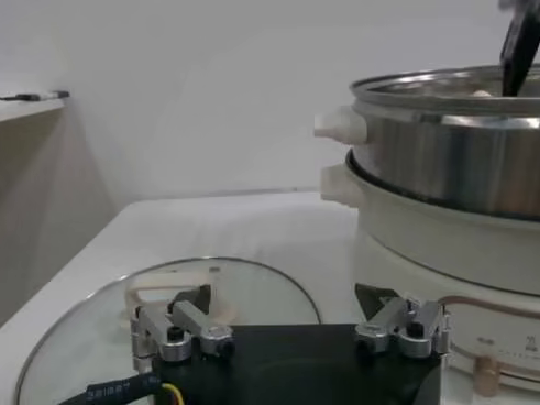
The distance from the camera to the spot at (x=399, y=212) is 28 cm.
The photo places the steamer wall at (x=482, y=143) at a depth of 22 cm.
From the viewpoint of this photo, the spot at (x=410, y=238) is 28 cm away.
